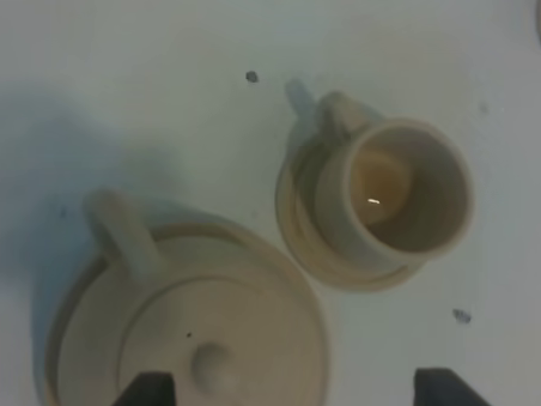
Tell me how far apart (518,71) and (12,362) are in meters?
0.255

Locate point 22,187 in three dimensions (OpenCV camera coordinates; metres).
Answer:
(-0.096, -0.006, 0.283)

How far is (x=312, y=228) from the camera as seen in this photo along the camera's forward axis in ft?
0.998

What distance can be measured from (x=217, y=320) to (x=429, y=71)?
0.171m

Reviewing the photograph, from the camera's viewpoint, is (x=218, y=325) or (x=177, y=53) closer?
(x=218, y=325)

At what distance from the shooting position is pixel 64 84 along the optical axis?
0.959 ft

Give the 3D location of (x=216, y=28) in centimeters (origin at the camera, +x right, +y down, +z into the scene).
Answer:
(-2.3, -7.4, 31.1)

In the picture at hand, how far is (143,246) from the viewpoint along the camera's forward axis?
22.5 centimetres

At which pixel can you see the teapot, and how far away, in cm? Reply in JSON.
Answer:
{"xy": [204, 361], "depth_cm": 21.6}

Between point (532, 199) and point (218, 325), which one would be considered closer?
point (218, 325)

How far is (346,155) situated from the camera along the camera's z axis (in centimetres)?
27.6

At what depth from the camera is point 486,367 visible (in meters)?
0.323

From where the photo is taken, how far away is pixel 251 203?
0.305m

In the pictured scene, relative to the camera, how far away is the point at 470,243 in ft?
1.076

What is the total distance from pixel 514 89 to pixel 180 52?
15.7 cm

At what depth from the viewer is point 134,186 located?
294 mm

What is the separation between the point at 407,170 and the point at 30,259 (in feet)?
0.510
